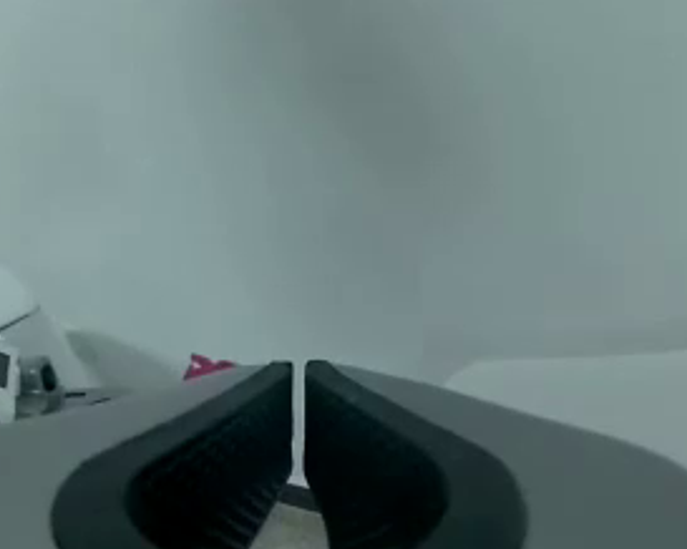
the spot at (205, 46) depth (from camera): 34.8 centimeters
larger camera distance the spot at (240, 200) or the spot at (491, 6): the spot at (240, 200)
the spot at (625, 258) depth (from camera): 33.4 centimeters
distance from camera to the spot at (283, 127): 37.1 centimeters
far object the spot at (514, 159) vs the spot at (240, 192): the spot at (240, 192)
